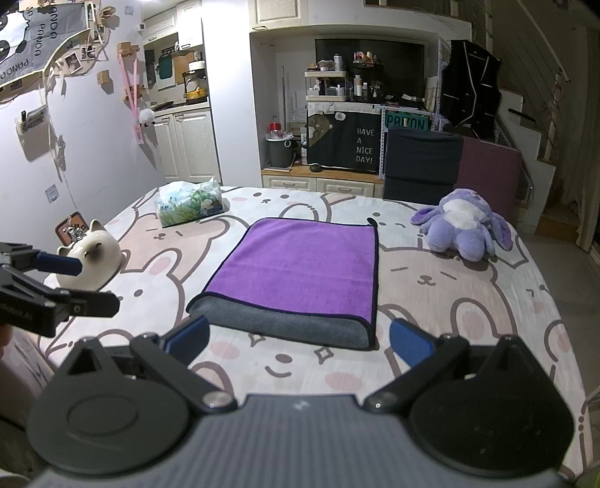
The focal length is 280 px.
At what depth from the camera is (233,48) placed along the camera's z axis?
177.9 cm

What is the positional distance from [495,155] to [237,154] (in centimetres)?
215.6

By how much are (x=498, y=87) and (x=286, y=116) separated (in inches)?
76.49

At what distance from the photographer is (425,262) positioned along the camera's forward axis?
529 mm

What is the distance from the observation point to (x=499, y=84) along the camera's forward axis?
1385 millimetres

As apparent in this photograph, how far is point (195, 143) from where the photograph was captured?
8.037 feet

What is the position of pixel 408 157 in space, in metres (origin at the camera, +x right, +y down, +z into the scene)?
(0.516, -0.465, 1.212)

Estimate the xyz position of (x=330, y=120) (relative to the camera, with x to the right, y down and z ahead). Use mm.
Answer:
(249, -1097, 2090)

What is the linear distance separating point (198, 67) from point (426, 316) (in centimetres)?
266.8

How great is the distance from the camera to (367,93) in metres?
1.889

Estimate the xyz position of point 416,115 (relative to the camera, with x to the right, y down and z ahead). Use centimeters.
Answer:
(88.7, -105.7, 180.8)

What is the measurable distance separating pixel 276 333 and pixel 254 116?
2182 mm

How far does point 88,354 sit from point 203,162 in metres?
2.828

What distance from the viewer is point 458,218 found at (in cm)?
53.3

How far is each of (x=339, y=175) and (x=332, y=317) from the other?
2.047 m

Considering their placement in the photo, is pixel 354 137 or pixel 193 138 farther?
pixel 193 138

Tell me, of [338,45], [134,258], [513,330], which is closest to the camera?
[513,330]

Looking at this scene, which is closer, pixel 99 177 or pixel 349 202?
pixel 349 202

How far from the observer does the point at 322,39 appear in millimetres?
1933

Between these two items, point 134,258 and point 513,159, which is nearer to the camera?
point 134,258

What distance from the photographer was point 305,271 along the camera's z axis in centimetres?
51.9

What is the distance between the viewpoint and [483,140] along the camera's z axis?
5.129 feet

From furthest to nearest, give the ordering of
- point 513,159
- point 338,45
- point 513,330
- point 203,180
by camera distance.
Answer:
point 203,180 → point 338,45 → point 513,159 → point 513,330
